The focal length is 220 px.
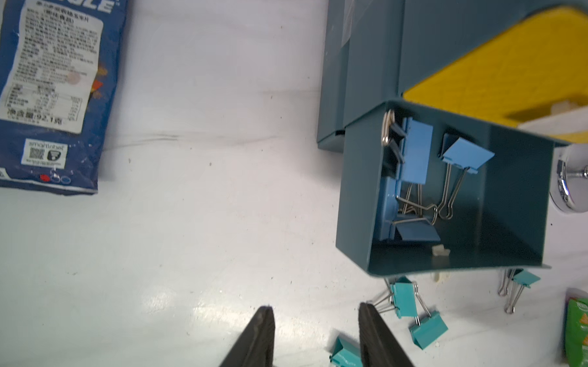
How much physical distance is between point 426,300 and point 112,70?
464mm

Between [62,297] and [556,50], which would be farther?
[62,297]

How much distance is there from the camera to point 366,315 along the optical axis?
7.9 centimetres

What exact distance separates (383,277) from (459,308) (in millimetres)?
315

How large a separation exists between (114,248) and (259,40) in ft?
0.841

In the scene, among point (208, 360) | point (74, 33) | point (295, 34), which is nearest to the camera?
point (74, 33)

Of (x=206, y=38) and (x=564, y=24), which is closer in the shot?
(x=564, y=24)

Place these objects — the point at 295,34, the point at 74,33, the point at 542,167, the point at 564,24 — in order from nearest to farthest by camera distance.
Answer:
the point at 564,24
the point at 542,167
the point at 74,33
the point at 295,34

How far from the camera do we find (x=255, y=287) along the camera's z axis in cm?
25.7

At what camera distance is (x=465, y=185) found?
23.1cm

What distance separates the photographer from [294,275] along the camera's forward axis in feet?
0.879

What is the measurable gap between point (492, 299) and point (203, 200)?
0.480m

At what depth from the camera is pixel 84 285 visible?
0.727 ft

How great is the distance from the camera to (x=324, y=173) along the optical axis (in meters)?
0.278

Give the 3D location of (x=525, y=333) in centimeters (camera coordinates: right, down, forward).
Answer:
(42.7, 26.0, 36.6)

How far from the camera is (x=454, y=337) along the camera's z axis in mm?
327

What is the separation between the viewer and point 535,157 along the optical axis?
0.638 feet

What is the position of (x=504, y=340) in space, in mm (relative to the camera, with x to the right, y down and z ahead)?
(373, 261, 353)

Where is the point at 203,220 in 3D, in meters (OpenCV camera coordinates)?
(-0.096, 0.038, 0.246)

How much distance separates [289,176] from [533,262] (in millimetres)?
249

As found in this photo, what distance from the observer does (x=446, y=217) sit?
22.5 centimetres

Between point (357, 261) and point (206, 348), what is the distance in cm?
20.3
